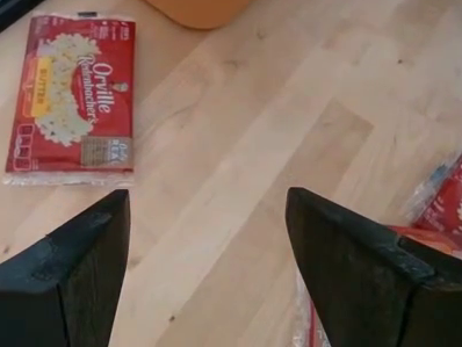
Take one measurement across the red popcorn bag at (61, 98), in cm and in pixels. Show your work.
True size ≈ 10.1 cm
Opposite edges: (18, 97), (133, 100)
Apparent size = sqrt((133 - 18)^2 + (100 - 97)^2) = 115 px
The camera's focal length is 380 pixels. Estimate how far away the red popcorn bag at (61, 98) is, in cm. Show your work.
Depth = focal length * true size / apparent size = 380 * 10.1 / 115 = 33.4 cm
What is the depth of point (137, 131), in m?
0.341
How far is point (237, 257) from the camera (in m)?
0.301
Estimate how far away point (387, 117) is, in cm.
36.8
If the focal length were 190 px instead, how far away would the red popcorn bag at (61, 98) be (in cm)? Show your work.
Depth = focal length * true size / apparent size = 190 * 10.1 / 115 = 16.7 cm
